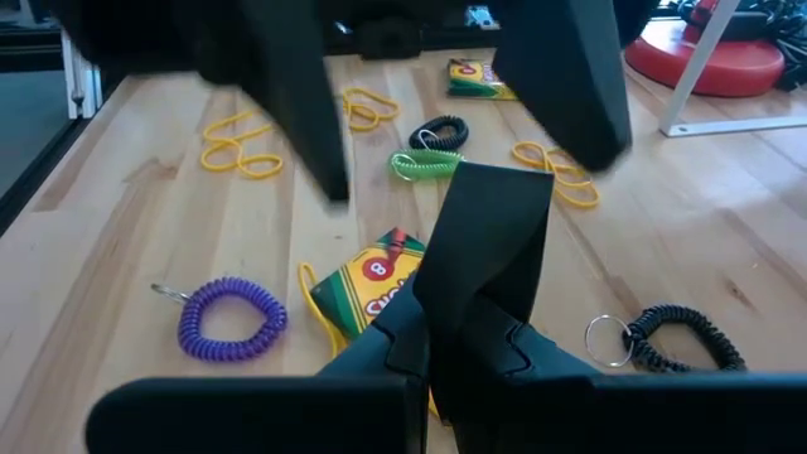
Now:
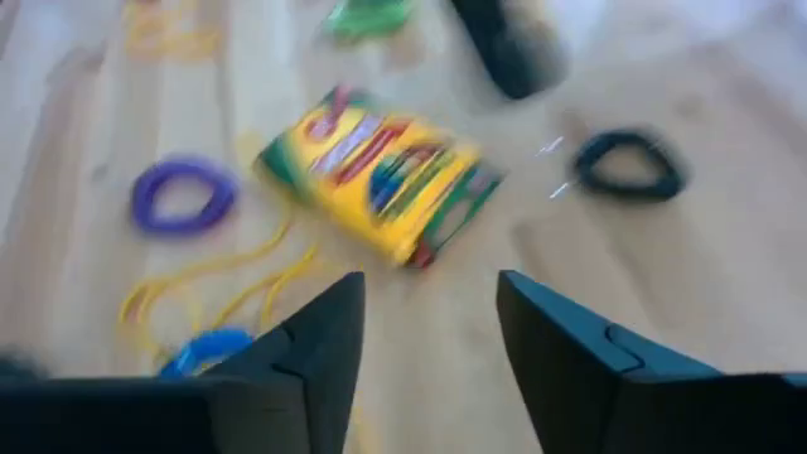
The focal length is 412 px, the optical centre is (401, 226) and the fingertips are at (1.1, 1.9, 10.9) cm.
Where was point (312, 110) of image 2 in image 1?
[368, 248]
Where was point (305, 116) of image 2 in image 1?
[362, 253]
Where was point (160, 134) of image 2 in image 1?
[218, 251]
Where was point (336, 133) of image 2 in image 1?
[392, 275]
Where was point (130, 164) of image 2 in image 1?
[185, 276]
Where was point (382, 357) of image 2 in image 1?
out of view
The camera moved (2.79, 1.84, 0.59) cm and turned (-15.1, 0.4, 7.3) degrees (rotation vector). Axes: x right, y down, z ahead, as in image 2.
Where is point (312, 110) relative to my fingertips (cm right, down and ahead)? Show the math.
Match in image 1: (368, 248)
Lens distortion: small
With the camera's turn undone = (368, 248) rotated by (15.1, -0.4, -7.3) degrees = (361, 143)
Shift in x = 361 - 312 = 49 px
Pixels from centre = 361 - 401 = -40 px
Depth = (focal length × move right - pixels from centre × move ahead) / shift = (412 × 2.79 - (-40) × 0.59) / 49 = (1149.48 - (-23.6)) / 49 = 1173.08 / 49 = 23.9 cm
Right of the camera = (x - centre x) × depth / focal length = (312 - 401) × 23.9 / 412 = -5.2 cm
Down from the camera = (y - centre y) × depth / focal length = (110 - 226) × 23.9 / 412 = -6.7 cm
Offset = (right, down, depth) - fingertips = (-5.2, -6.7, 23.9) - (1.1, 1.9, 10.9) = (-6.3, -8.6, 13.0) cm
Between the fingers? no
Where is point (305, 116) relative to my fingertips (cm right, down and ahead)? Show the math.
Match in image 1: (362, 253)
Lens distortion: small
With the camera's turn undone = (362, 253) rotated by (15.1, -0.4, -7.3) degrees = (355, 149)
Shift in x = 355 - 305 = 50 px
Pixels from centre = 355 - 401 = -46 px
Depth = (focal length × move right - pixels from centre × move ahead) / shift = (412 × 2.79 - (-46) × 0.59) / 50 = (1149.48 - (-27.14)) / 50 = 1176.62 / 50 = 23.5 cm
Right of the camera = (x - centre x) × depth / focal length = (305 - 401) × 23.5 / 412 = -5.5 cm
Down from the camera = (y - centre y) × depth / focal length = (116 - 226) × 23.5 / 412 = -6.3 cm
Offset = (right, down, depth) - fingertips = (-5.5, -6.3, 23.5) - (1.1, 1.9, 10.9) = (-6.6, -8.2, 12.6) cm
Between the fingers? no
